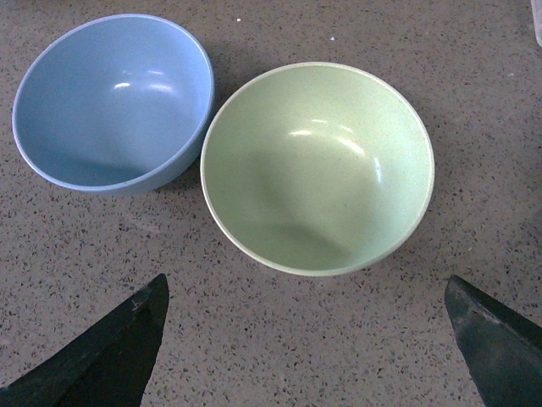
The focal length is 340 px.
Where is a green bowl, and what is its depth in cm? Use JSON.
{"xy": [318, 163], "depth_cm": 25.0}
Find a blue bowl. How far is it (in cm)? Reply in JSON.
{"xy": [113, 105], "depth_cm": 27.0}
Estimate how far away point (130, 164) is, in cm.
26.2
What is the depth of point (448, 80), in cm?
26.9
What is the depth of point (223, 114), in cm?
20.9
